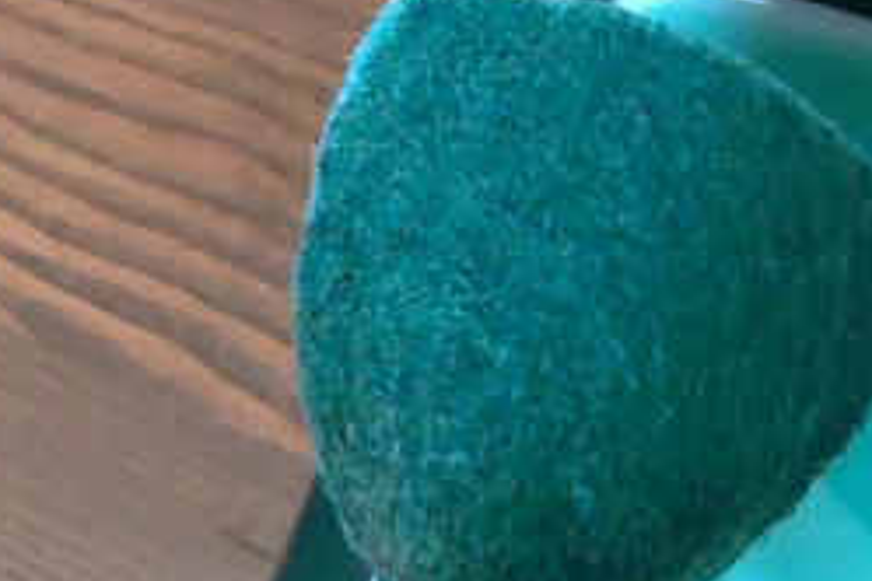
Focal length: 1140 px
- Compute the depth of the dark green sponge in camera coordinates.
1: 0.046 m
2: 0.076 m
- 2
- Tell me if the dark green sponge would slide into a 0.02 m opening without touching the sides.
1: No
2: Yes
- 1
